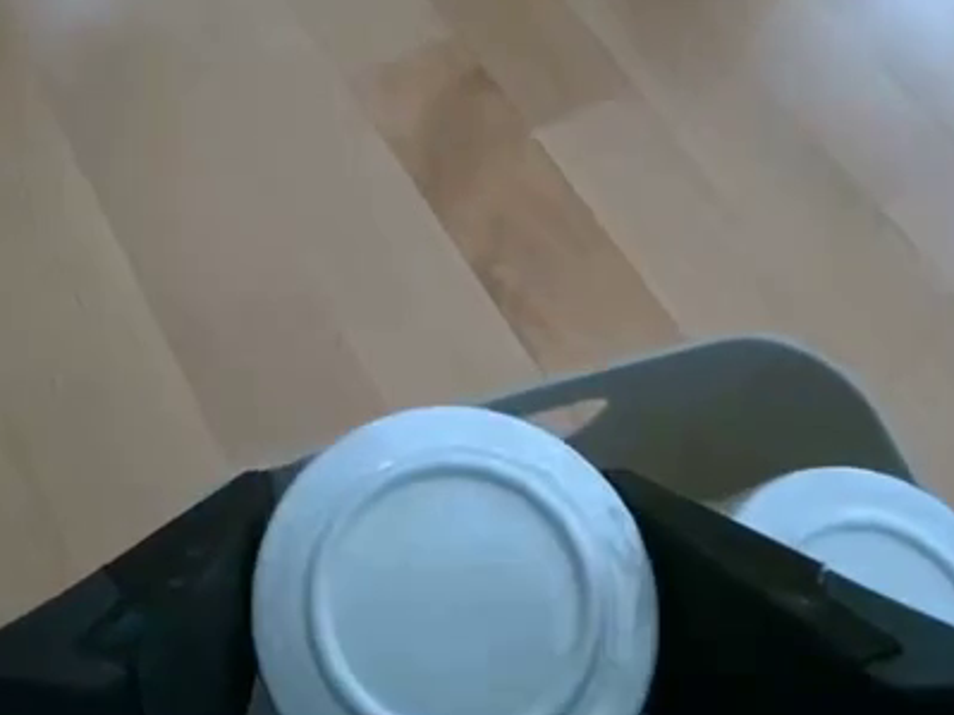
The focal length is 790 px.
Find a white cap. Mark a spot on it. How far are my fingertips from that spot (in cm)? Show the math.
Where the fingertips would meet: at (451, 513), depth ≈ 10.9 cm
White cap: at (455, 627), depth ≈ 8.3 cm
Ahead = object depth − fingertip depth = 8.3 − 10.9 = -2.6 cm
Right of the fingertips ≈ -0.2 cm
Down from the fingertips ≈ 0.8 cm
Total distance = √(ahead² + right² + down²) = √((-2.6)² + (-0.2)² + 0.8²) = 2.7 cm
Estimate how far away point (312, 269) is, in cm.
24.9
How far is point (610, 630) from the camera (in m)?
0.083
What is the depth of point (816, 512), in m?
0.106
